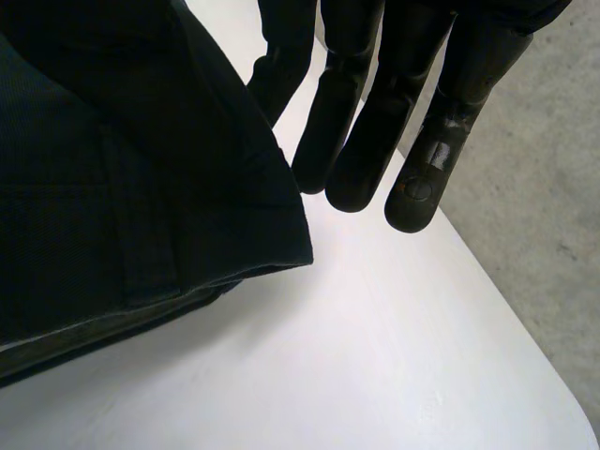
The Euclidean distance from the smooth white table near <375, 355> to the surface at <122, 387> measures 16.0 cm.
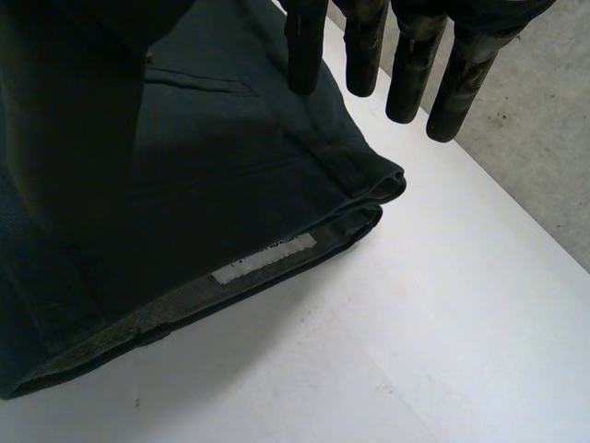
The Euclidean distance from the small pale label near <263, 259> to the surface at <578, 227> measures 60.3 cm.
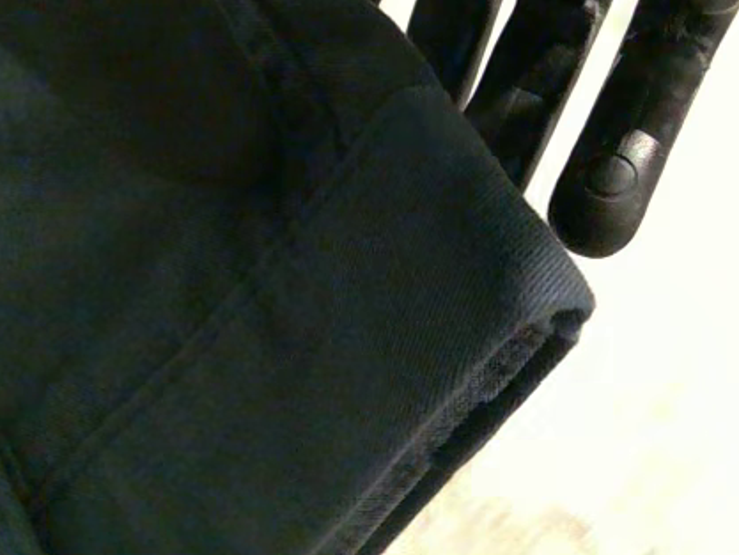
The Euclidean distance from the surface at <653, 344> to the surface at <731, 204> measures 18.2 cm.
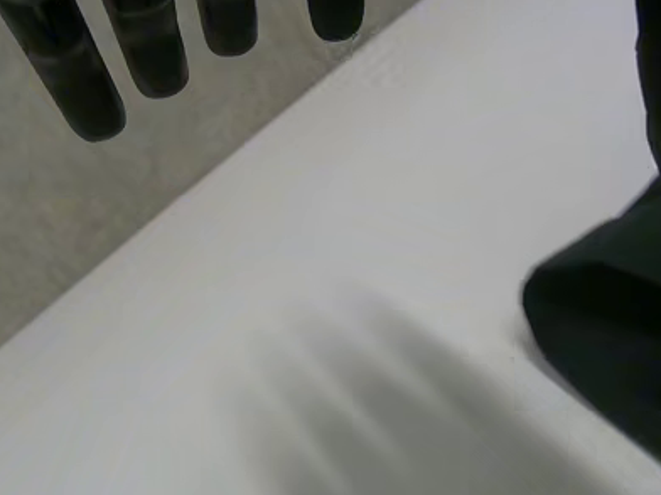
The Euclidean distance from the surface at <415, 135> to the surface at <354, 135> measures 7.1 cm.
